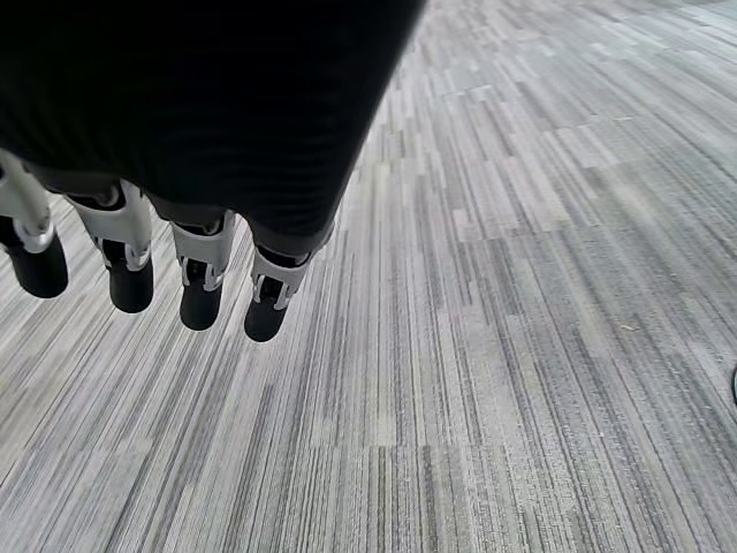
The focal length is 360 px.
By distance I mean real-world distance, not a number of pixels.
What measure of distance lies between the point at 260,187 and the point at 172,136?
0.047 feet

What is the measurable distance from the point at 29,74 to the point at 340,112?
0.039m

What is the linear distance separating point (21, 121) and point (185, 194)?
0.023 metres

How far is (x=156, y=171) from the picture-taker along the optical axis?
0.181 ft

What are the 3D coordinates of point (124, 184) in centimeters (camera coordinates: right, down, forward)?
(-5.1, -2.5, 8.2)

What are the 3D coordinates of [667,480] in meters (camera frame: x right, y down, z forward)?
(0.137, 0.081, 0.157)

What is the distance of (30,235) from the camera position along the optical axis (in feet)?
0.332

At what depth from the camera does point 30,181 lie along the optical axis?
9.3cm

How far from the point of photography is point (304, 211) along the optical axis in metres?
0.066

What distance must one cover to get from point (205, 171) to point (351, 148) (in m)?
0.023

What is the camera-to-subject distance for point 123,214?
10.4 cm

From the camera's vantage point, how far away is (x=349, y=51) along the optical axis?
4.4 cm

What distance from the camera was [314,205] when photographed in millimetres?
66

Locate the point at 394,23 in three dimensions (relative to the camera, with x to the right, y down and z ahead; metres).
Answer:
(0.005, -0.033, 0.045)

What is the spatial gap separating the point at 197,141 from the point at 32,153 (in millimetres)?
28

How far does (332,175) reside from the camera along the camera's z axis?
0.062 metres

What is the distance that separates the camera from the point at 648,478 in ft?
0.523
